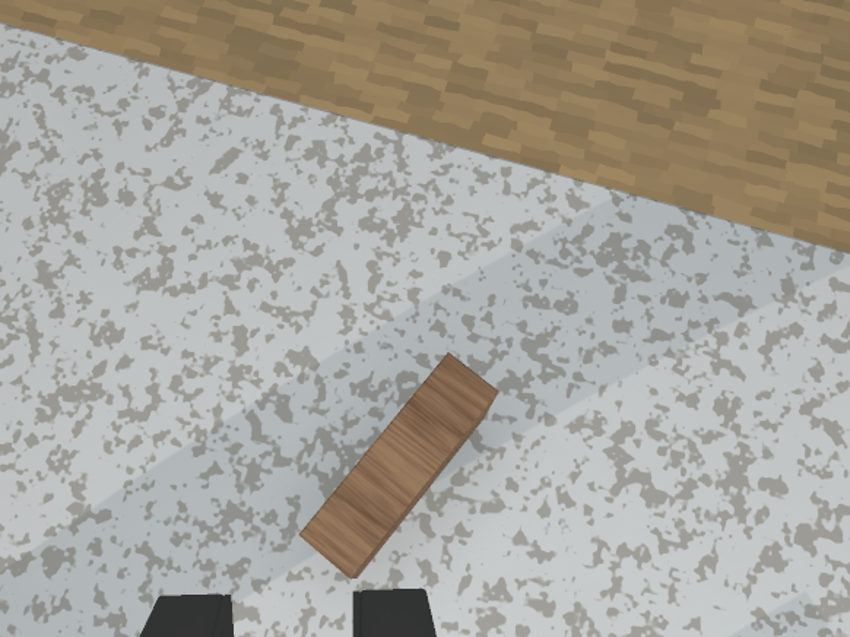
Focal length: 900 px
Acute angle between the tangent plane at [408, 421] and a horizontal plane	0 degrees
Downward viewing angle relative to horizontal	74 degrees
